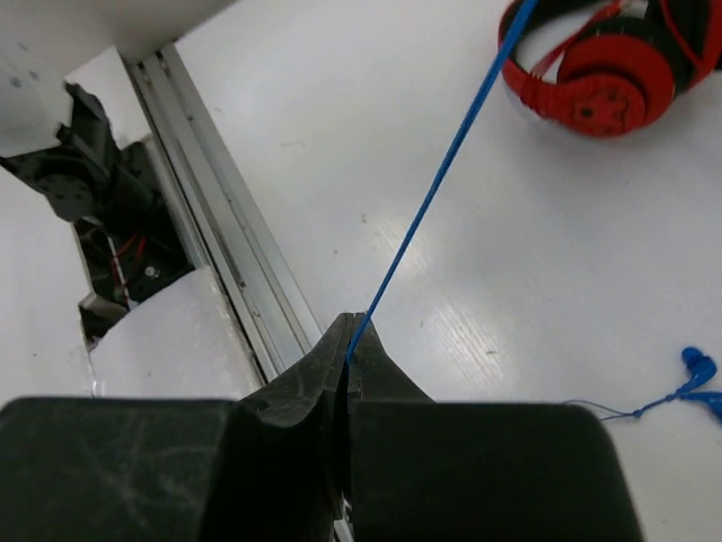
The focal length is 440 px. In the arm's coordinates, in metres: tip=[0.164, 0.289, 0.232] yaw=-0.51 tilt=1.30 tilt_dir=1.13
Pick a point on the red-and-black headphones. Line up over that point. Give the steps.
Red-and-black headphones: at (625, 67)
Spot straight below the gripper: (434, 404)
Gap right in the image ~ 0.158 m
Gap up in the image ~ 0.216 m
Image right, in the arm's axes = (cos(yaw), sin(yaw)) = (cos(-0.51), sin(-0.51)) = (0.873, -0.488)
Image up, in the arm's axes = (-sin(yaw), cos(yaw)) = (0.488, 0.873)
Move = gap right * image right + gap up * image up = 0.158 * (0.873, -0.488) + 0.216 * (0.488, 0.873) = (0.243, 0.111) m
Target = tip + move = (0.164, 0.289) + (0.243, 0.111) = (0.407, 0.400) m
Distance to move = sqrt(0.243**2 + 0.111**2) = 0.267 m
Already lined up (within 0.02 m)? 0.267 >= 0.02, so no
